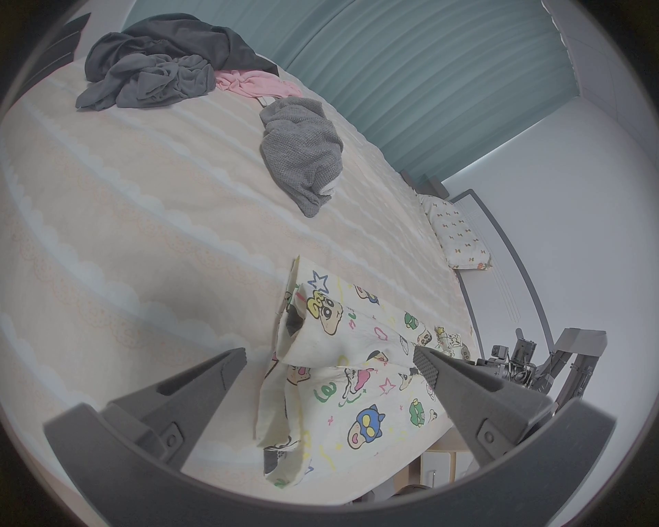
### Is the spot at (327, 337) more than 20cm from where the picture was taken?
No.

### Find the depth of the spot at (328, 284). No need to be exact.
About 19cm.

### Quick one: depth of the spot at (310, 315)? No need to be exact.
About 13cm.

